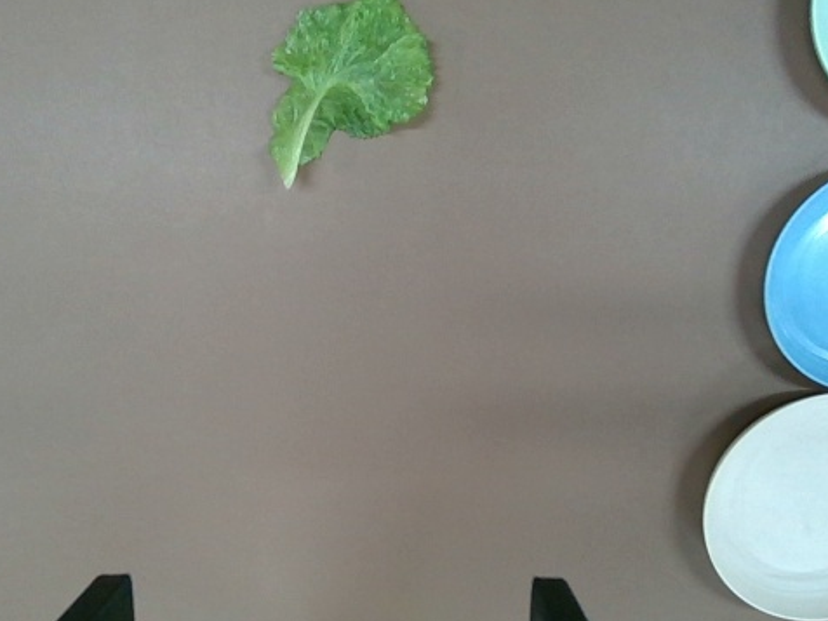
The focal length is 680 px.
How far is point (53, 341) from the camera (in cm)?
62.7
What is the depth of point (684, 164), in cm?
57.6
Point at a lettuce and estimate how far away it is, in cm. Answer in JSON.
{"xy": [355, 58], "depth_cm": 55.3}
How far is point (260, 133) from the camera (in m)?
0.58
